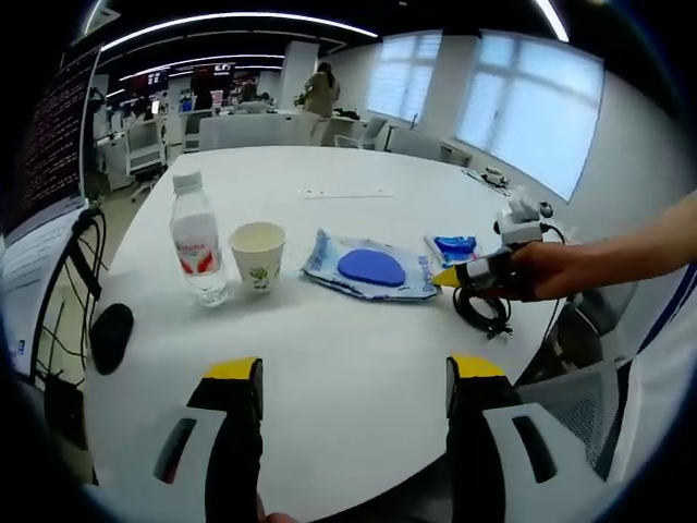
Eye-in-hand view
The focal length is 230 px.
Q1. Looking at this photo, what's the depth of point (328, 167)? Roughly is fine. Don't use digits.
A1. Seven hundred eighty-six millimetres

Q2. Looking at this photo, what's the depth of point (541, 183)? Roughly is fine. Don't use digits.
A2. One thousand seven hundred two millimetres

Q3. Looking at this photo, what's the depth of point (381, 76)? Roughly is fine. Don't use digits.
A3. Three thousand two hundred seventy-nine millimetres

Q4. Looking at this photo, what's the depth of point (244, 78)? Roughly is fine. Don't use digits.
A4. Three thousand six hundred ninety-nine millimetres

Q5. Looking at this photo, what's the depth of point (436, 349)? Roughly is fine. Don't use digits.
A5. Two hundred eighty-one millimetres

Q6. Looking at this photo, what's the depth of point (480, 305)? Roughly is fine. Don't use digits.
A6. Three hundred sixty-six millimetres

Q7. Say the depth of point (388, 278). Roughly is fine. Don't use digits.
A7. Three hundred fifty-eight millimetres

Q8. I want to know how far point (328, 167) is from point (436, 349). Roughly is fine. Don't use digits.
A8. Seven hundred eleven millimetres

